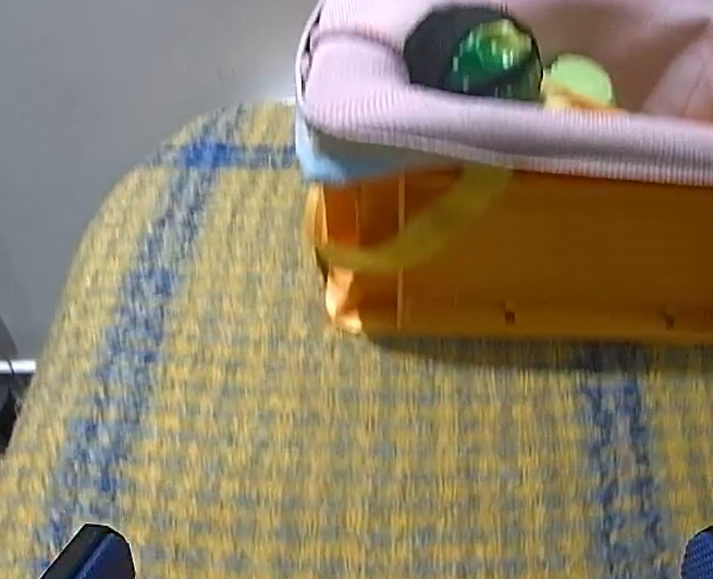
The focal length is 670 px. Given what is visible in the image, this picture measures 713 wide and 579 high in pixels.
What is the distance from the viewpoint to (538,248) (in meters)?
0.333

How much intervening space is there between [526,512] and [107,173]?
53.8 cm

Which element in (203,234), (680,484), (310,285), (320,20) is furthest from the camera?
(203,234)

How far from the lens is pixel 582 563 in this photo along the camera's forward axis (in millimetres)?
274

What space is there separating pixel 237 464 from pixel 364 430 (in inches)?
2.57

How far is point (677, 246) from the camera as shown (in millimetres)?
322

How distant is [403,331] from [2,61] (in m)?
0.474

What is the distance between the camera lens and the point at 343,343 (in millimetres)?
367

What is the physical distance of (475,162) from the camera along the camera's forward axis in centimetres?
26.9

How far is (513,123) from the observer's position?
0.854 feet

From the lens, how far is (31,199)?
672mm

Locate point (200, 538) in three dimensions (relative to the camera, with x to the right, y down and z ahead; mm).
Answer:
(-74, 114, 290)

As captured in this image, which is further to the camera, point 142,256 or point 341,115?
point 142,256

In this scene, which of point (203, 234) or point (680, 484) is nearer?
point (680, 484)

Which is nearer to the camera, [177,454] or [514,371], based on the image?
[177,454]

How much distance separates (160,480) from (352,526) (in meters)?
0.098

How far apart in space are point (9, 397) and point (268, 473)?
0.688 metres

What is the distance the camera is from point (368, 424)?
13.05 inches

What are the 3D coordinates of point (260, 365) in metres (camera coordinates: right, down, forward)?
(-0.052, 0.040, 0.358)

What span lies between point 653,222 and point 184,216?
30.0 cm

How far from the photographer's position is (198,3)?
20.43 inches

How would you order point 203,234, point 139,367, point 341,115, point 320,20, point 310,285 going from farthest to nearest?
point 203,234 → point 310,285 → point 139,367 → point 320,20 → point 341,115

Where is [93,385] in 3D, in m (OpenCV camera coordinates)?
(-0.148, 0.052, 0.351)
